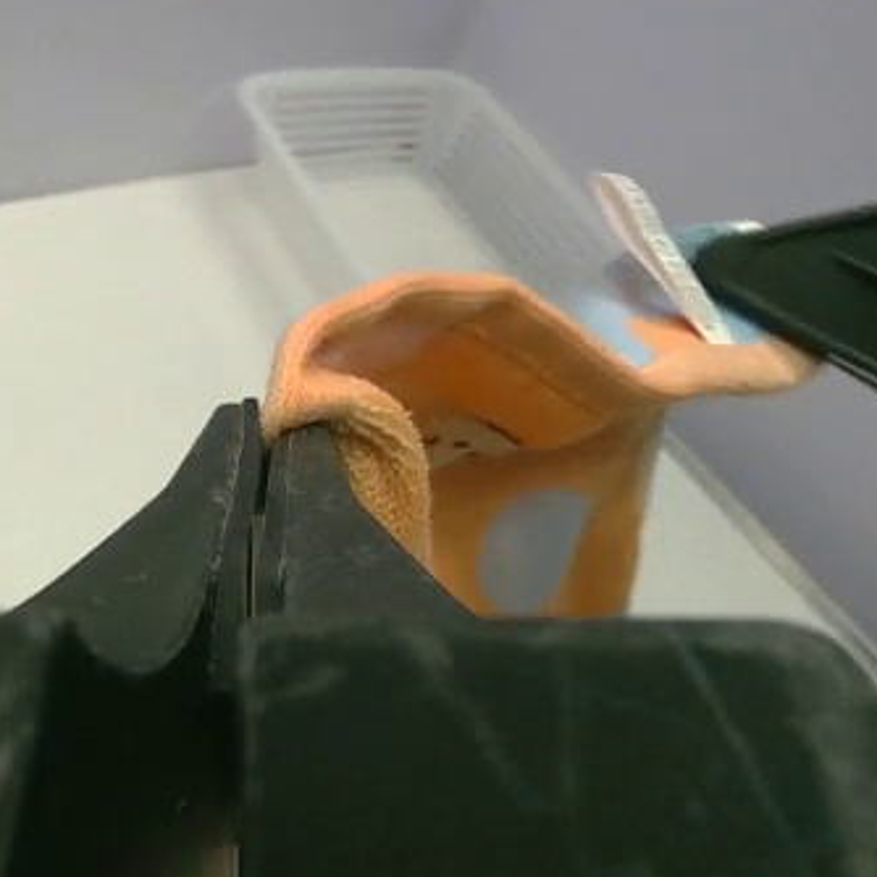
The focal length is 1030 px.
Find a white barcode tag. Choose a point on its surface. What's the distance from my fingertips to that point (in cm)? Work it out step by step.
Where the fingertips would meet: at (274, 429), depth: about 14.9 cm
White barcode tag: at (626, 203), depth: about 26.1 cm
Forward = object depth - fingertip depth = 26.1 - 14.9 = 11.2 cm
Right of the fingertips: about 8.5 cm
Down from the fingertips: about -4.5 cm
Distance = sqrt(forward^2 + right^2 + down^2) = sqrt(11.2^2 + 8.5^2 + (-4.5)^2) = 14.8 cm
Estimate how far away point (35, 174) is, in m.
0.849
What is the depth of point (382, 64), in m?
0.991
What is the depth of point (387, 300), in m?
0.162
